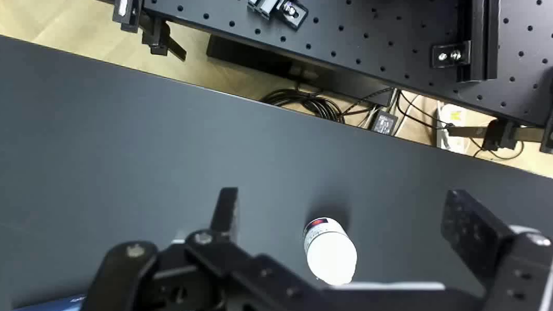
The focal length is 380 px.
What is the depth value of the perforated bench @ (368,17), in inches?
17.4 inches
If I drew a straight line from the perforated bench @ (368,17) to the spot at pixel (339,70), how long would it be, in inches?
2.7 inches
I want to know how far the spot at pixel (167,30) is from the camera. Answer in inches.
19.6 inches
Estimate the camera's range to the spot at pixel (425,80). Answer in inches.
17.7 inches
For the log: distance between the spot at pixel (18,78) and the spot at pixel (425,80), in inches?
19.5 inches
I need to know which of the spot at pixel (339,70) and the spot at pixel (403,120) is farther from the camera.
the spot at pixel (403,120)
